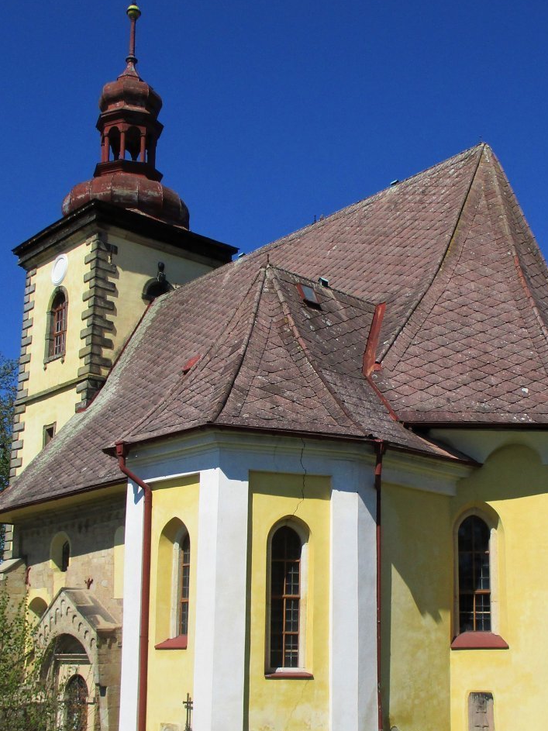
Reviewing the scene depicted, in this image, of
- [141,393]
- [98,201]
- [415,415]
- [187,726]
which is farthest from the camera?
[98,201]

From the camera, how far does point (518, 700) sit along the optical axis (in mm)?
15415

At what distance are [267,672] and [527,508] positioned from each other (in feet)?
16.5

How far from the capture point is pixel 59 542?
2065 centimetres

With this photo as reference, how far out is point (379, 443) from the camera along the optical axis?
15.0 metres

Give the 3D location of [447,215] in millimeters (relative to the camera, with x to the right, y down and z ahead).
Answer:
(3360, -2893, 20816)

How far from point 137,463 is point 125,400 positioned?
625cm

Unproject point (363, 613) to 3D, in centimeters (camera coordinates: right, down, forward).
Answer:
(125, 345, 1459)

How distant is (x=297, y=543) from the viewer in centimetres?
1491

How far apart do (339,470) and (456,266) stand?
20.1 feet

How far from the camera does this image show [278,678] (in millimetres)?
13959

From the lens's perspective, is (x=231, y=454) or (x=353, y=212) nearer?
(x=231, y=454)

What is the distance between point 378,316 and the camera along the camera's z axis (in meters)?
19.3

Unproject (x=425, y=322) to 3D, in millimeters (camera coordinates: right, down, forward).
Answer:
(2607, -745, 18427)

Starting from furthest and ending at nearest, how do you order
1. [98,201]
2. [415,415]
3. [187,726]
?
[98,201], [415,415], [187,726]

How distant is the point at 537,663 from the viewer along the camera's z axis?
15480 millimetres

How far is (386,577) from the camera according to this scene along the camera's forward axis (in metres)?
15.3

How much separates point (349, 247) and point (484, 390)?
6659 millimetres

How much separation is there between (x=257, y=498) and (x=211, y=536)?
0.86m

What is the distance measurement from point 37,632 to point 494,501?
841 centimetres

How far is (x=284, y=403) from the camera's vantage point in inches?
600

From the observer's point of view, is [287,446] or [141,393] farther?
[141,393]

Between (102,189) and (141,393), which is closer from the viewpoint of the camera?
(141,393)
